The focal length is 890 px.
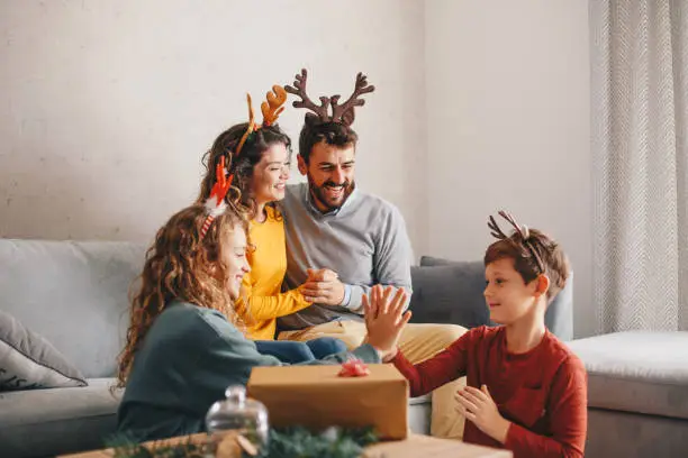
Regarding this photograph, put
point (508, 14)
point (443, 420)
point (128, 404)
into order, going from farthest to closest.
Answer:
point (508, 14)
point (443, 420)
point (128, 404)

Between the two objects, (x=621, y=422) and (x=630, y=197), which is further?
(x=630, y=197)

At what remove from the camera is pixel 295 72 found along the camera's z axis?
362 centimetres

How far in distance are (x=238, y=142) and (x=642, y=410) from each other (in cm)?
138

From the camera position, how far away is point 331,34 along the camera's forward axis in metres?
3.79

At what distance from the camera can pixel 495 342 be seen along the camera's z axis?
1.99m

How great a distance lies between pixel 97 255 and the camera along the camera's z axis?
2627 mm

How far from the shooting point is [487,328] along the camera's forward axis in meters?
2.08

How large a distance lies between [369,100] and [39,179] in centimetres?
162

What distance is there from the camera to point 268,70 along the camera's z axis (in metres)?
3.50

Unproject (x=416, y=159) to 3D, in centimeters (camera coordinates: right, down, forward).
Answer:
(34, -33, 423)

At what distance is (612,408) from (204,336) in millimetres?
1483

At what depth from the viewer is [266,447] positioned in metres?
1.24

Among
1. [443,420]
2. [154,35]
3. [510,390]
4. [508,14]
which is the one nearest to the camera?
[510,390]

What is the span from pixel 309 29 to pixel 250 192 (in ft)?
4.38

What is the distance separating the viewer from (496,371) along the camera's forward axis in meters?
1.96

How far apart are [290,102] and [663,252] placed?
1.58 meters

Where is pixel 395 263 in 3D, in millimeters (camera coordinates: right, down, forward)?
(161, 108, 2801)

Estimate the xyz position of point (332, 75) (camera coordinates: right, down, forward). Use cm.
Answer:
(-5, -65, 378)

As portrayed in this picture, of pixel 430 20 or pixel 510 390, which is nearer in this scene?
pixel 510 390

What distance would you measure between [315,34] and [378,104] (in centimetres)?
48

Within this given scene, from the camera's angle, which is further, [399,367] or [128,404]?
[399,367]

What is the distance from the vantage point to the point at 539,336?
1932 mm
